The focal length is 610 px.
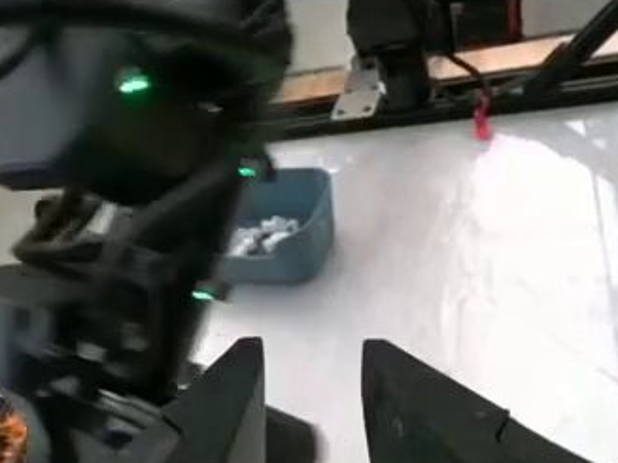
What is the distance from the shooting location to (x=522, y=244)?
0.50 meters

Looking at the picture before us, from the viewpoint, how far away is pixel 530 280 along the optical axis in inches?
18.44

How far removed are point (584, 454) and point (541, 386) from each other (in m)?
0.05

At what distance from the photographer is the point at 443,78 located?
718 millimetres

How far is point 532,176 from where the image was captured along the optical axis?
567mm

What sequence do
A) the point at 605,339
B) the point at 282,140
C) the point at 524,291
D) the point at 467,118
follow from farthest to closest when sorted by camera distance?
the point at 282,140 → the point at 467,118 → the point at 524,291 → the point at 605,339

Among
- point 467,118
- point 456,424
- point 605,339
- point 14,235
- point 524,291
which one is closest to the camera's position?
point 456,424

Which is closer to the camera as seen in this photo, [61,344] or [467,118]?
[61,344]

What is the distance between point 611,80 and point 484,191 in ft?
0.63

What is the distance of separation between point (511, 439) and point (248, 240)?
51.0 centimetres

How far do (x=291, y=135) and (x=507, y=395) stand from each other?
0.43 m

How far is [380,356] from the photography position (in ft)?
0.32

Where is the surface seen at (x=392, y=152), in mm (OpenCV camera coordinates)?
(86, -83, 659)

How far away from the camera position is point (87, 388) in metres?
0.22

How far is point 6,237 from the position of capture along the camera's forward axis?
2.47 meters

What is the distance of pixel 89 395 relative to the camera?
0.718ft

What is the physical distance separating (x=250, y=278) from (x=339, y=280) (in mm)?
77

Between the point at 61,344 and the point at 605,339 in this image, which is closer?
the point at 61,344

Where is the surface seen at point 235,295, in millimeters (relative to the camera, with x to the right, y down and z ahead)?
(-66, 57, 536)

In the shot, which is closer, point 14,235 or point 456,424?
point 456,424

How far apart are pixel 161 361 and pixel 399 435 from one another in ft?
0.52

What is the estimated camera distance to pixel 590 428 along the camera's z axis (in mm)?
363

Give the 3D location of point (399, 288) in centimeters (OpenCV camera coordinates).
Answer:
(7.1, 4.5, 49.3)
